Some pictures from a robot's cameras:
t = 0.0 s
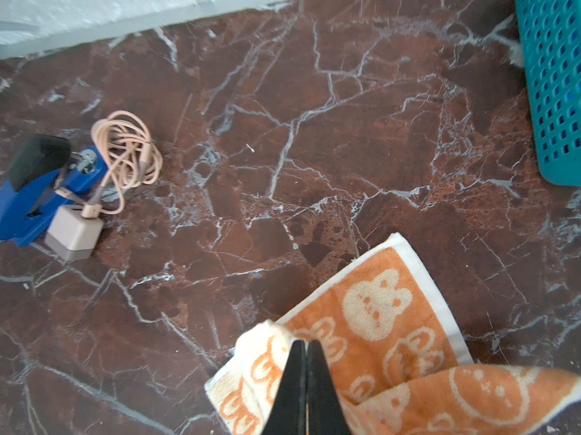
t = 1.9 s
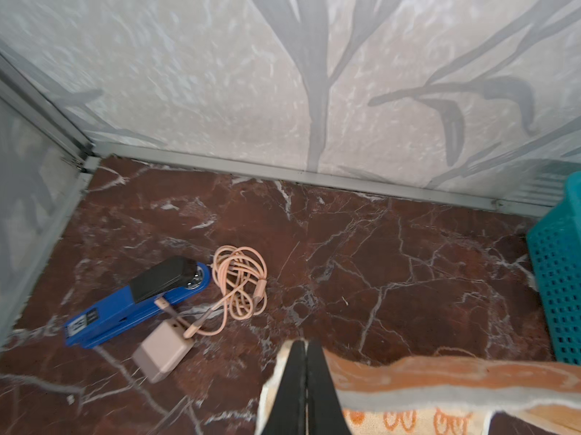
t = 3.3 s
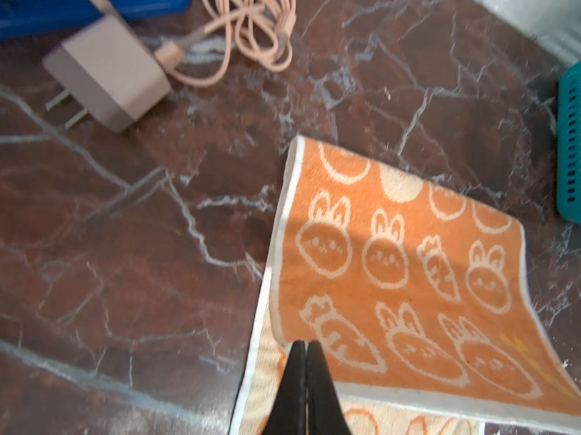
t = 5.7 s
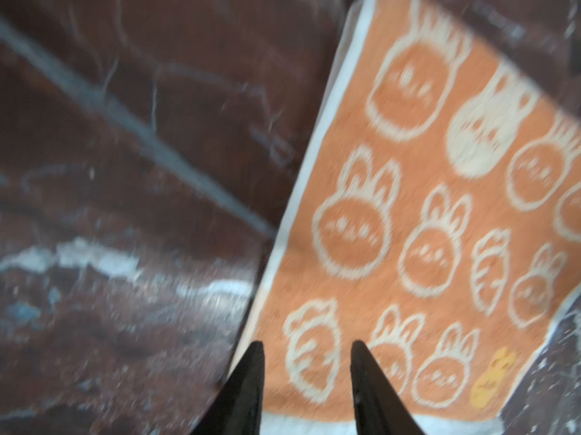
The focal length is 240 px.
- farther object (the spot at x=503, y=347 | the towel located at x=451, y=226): spot at x=503, y=347
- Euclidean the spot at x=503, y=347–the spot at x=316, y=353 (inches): 6.6
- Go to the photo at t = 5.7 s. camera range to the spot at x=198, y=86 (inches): 4.4
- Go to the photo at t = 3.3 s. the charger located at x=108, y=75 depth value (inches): 5.7
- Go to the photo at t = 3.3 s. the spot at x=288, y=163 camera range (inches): 7.8
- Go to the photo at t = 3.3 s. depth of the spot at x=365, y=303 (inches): 7.1
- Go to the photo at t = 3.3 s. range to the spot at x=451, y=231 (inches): 9.0
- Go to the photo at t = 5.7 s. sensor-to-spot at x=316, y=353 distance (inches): 5.9
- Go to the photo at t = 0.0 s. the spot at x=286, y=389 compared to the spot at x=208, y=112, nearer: spot at x=286, y=389
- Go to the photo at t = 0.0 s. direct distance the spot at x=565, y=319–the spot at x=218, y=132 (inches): 14.7
